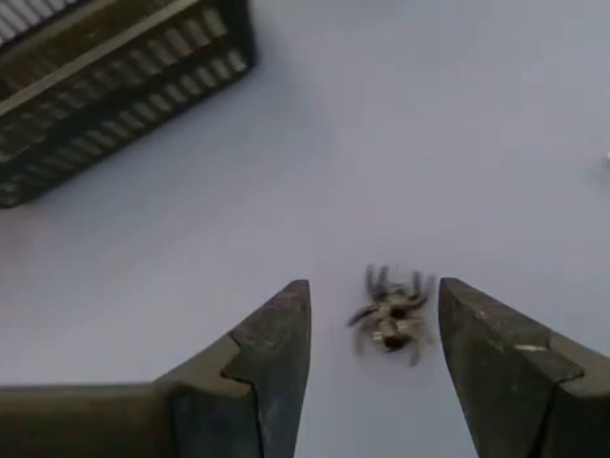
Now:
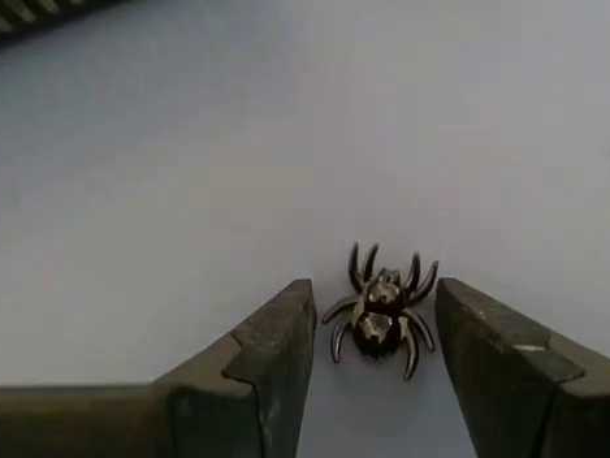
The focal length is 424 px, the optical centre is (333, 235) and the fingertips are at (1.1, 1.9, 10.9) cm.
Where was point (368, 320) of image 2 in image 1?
[381, 324]
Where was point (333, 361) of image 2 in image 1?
[355, 355]
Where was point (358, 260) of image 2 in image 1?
[373, 278]
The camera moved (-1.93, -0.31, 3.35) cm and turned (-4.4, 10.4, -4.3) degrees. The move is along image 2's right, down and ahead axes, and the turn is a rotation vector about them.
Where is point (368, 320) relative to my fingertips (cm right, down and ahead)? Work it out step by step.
Match in image 1: (381, 324)
Lens distortion: small
Without the rotation = (381, 324) rotated by (4.4, -10.4, 4.3) degrees = (298, 291)
Parallax in x = 298 - 368 = -70 px
Pixels from centre = 298 - 333 = -35 px
Depth = (focal length · move right - pixels from centre · move ahead) / parallax = (424 · (-1.93) - (-35) · 3.35) / (-70) = (-818.32 - (-117.25)) / (-70) = -701.07 / (-70) = 10.0 cm
Right of the camera = (x - centre x) · depth / focal length = (368 - 333) · 10.0 / 424 = 0.8 cm
Down from the camera = (y - centre y) · depth / focal length = (320 - 235) · 10.0 / 424 = 2.0 cm
From the fingertips = (right, down, depth) - fingertips = (0.8, 2.0, 10.0) - (1.1, 1.9, 10.9) = (-0.3, 0.1, -0.9) cm
Would the fingertips close on that exact spot? yes
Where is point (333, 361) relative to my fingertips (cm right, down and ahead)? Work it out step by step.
Match in image 1: (355, 355)
Lens distortion: small
Without the rotation = (355, 355) rotated by (4.4, -10.4, 4.3) degrees = (270, 320)
Parallax in x = 270 - 333 = -63 px
Pixels from centre = 270 - 333 = -63 px
Depth = (focal length · move right - pixels from centre · move ahead) / parallax = (424 · (-1.93) - (-63) · 3.35) / (-63) = (-818.32 - (-211.05)) / (-63) = -607.27 / (-63) = 9.6 cm
Right of the camera = (x - centre x) · depth / focal length = (333 - 333) · 9.6 / 424 = 0.0 cm
Down from the camera = (y - centre y) · depth / focal length = (361 - 235) · 9.6 / 424 = 2.9 cm
From the fingertips = (right, down, depth) - fingertips = (0.0, 2.9, 9.6) - (1.1, 1.9, 10.9) = (-1.1, 1.0, -1.3) cm
Would the fingertips close on that exact spot? yes
